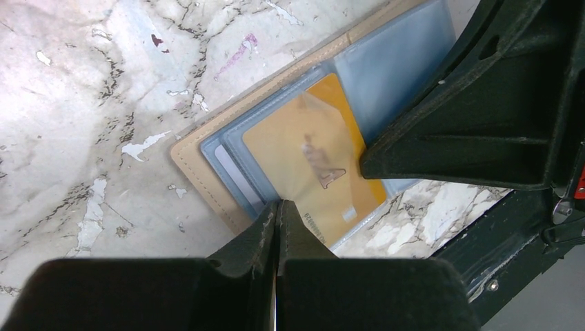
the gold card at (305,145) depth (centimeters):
14.8
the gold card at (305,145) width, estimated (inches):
2.1
